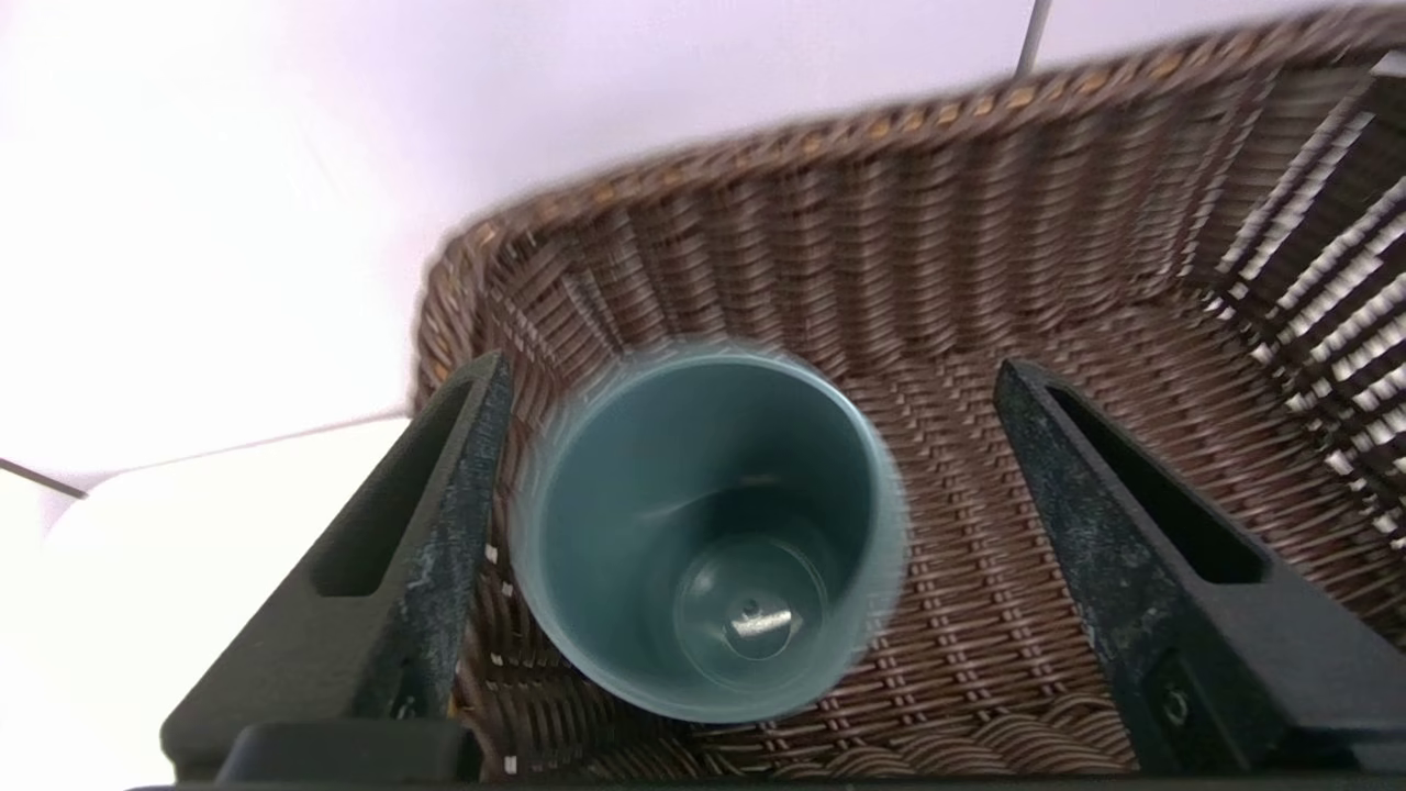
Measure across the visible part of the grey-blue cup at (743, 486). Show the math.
Real span ~ 7.6 cm
Endpoints: (599, 683), (823, 378)
Span in pixels = sqrt((823 - 599)**2 + (683 - 378)**2) = 378 px
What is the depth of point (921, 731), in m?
0.213
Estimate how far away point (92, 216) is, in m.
0.207
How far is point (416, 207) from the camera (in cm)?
22.0
